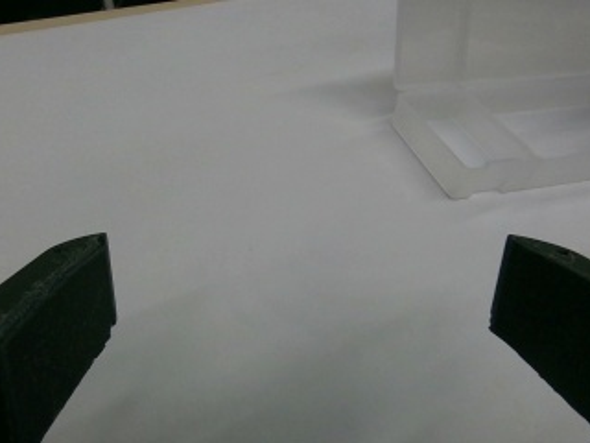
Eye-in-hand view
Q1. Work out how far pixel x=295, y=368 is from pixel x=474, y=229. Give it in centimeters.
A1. 10.9 centimeters

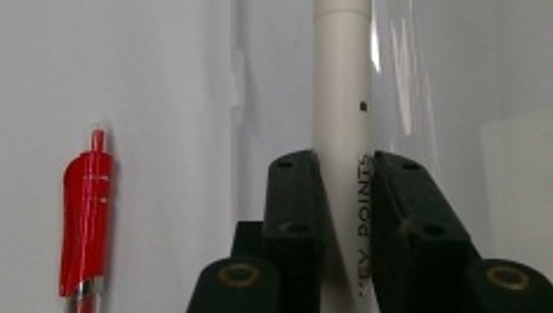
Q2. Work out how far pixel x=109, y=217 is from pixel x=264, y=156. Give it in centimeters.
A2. 6.1 centimeters

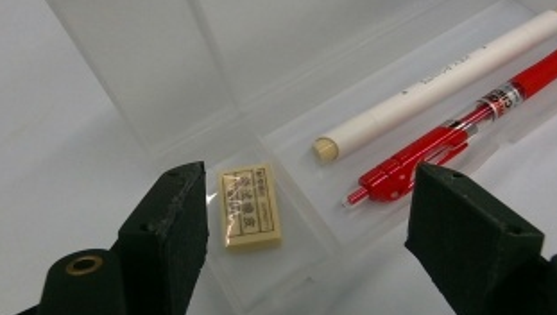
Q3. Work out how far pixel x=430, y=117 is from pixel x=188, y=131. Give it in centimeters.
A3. 11.0 centimeters

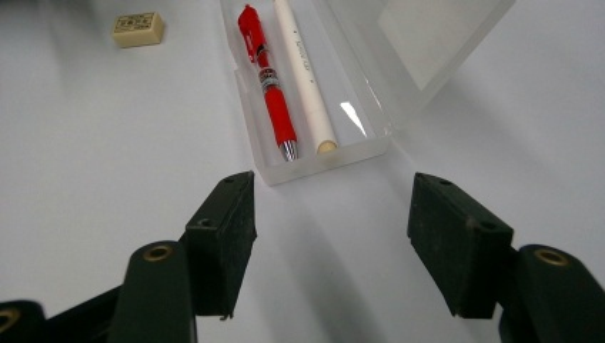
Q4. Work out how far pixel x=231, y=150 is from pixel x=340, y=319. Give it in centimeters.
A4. 10.6 centimeters

